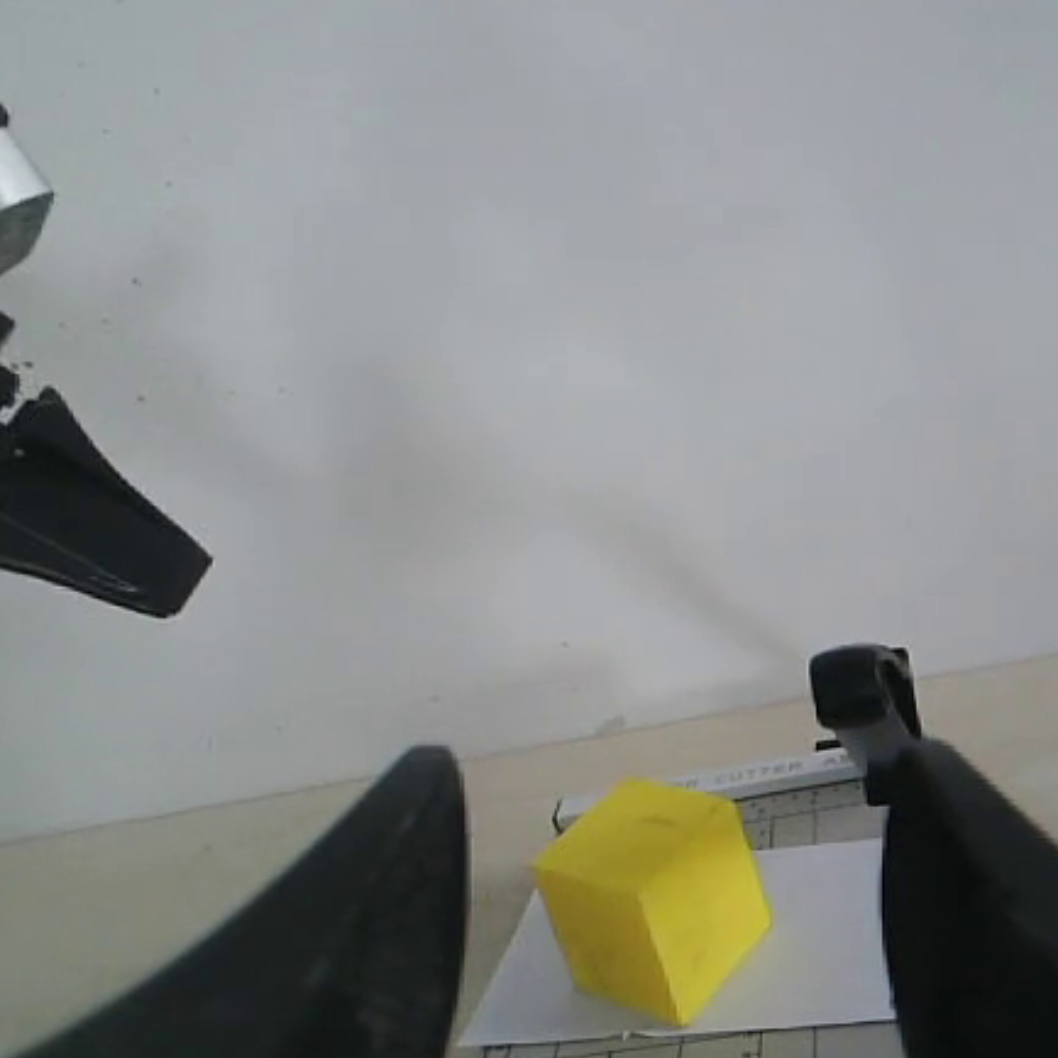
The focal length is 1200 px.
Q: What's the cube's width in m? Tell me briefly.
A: The cube is approximately 0.088 m in width.
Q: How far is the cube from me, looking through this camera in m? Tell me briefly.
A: Relative to the camera, the cube sits at a depth of 0.444 m.
